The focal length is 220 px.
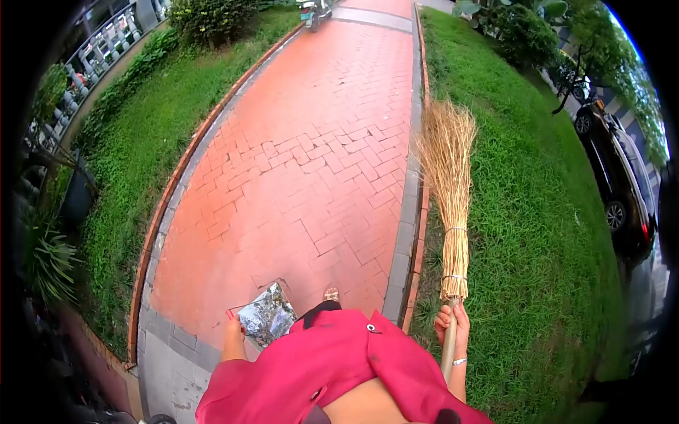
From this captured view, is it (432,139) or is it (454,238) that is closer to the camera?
(454,238)

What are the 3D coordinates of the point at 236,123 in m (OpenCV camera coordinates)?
(-0.991, -0.830, 1.671)

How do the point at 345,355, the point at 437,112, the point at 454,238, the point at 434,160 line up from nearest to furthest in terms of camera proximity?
the point at 345,355 < the point at 454,238 < the point at 434,160 < the point at 437,112

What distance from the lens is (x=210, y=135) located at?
1610 millimetres

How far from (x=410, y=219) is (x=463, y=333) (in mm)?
1182

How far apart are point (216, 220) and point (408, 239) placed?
4.466ft

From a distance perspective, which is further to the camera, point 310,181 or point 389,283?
point 310,181

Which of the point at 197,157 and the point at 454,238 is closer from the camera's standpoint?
the point at 454,238

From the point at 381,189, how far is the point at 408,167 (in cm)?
31.2

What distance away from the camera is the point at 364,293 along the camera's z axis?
1.30 m

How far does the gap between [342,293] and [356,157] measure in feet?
3.29

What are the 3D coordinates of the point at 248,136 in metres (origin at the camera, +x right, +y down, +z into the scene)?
(-0.828, -0.671, 1.646)

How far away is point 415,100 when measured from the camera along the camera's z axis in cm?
198.6

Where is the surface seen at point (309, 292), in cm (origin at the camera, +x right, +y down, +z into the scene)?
(-22.0, 47.2, 127.2)

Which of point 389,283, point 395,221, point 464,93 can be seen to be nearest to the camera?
point 389,283

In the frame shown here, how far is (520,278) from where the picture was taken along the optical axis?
3.762 feet

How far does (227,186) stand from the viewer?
4.806 ft

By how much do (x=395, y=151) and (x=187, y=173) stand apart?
1754mm

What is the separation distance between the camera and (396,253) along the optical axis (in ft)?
4.63

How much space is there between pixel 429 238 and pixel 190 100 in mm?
2637

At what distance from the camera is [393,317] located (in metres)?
1.26

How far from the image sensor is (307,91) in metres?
1.86

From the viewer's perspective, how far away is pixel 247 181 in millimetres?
1497
